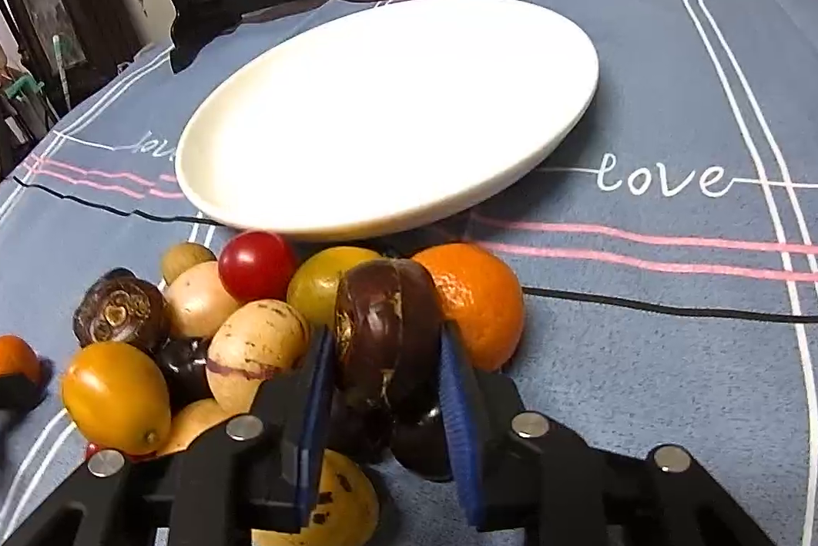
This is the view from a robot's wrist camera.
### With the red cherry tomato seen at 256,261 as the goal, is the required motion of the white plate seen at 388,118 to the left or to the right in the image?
Left

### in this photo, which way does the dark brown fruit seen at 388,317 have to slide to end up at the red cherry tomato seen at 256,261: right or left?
Left

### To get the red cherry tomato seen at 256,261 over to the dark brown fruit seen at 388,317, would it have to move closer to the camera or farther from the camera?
Closer

